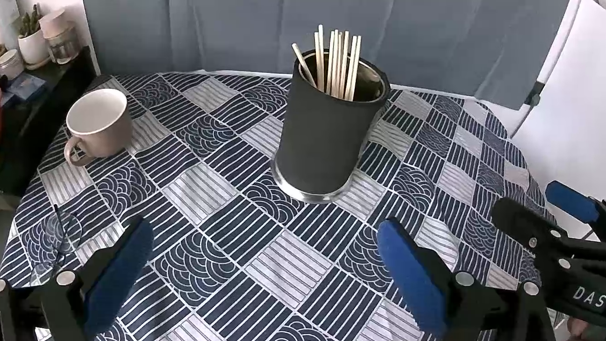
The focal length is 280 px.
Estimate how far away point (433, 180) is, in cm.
40.0
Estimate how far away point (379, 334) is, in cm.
23.6
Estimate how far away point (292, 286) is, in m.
0.278
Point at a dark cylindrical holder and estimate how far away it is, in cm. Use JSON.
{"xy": [326, 129], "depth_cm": 27.7}
